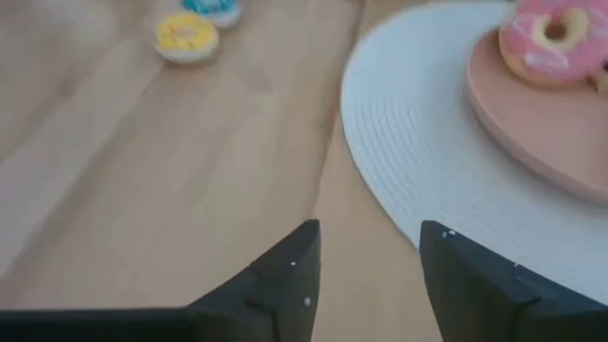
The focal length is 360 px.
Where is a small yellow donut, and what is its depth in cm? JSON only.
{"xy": [186, 33], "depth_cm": 27.4}
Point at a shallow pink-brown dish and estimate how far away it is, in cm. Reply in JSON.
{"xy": [558, 126], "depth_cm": 26.0}
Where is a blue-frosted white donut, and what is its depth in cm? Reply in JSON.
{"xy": [212, 2], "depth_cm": 30.3}
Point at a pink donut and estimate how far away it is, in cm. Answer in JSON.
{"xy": [568, 5], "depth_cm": 27.5}
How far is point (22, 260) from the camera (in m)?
0.178
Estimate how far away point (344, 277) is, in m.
0.188
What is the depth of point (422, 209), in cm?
21.6
